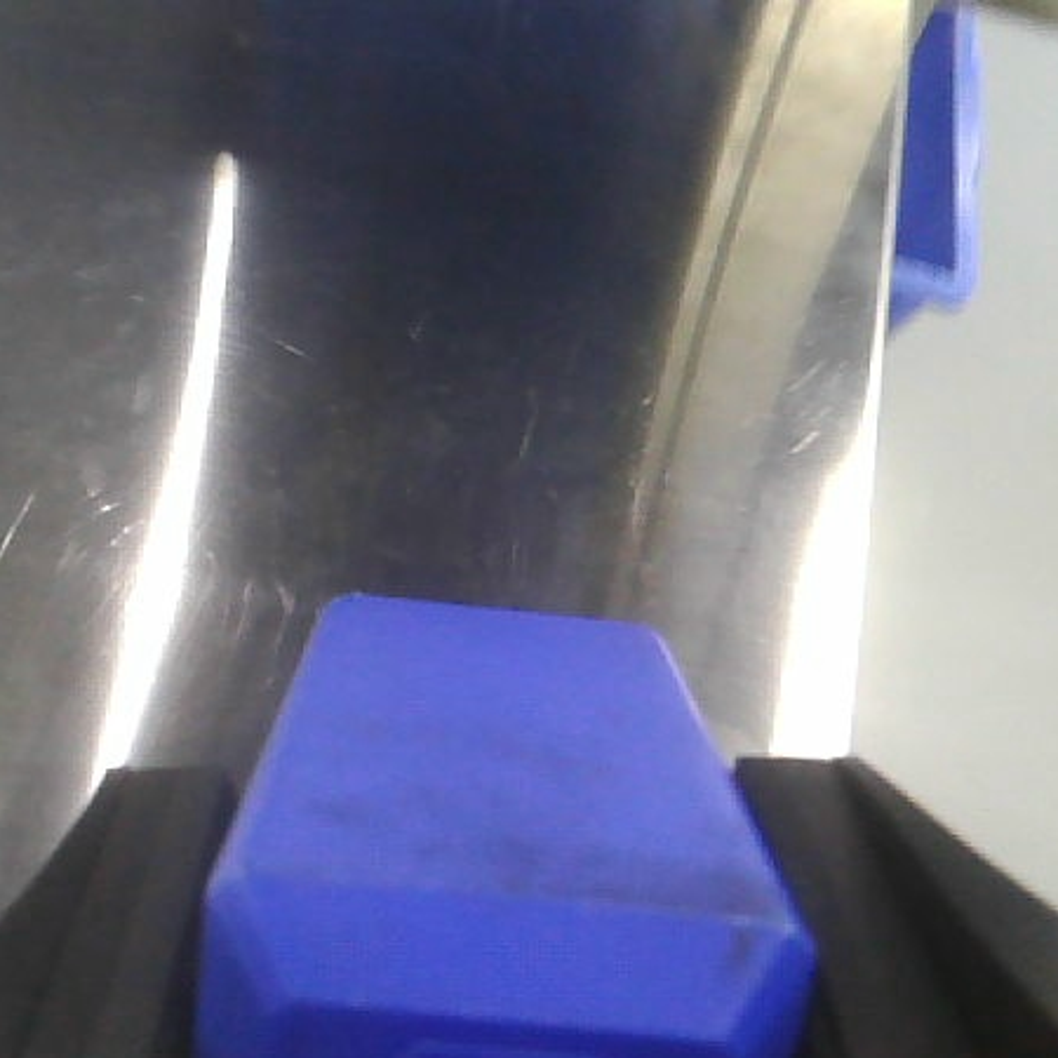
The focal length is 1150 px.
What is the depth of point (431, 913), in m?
0.076
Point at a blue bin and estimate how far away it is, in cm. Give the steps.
Pixel: (499, 911)
Edge pixels: (219, 862), (767, 862)
Apparent size = 767 - 219 = 548 px
Real size ≈ 3.9 cm
Depth = focal length * real size / apparent size = 1150 * 3.9 / 548 = 8.2 cm
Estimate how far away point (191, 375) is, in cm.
33.3
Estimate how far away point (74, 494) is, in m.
0.316
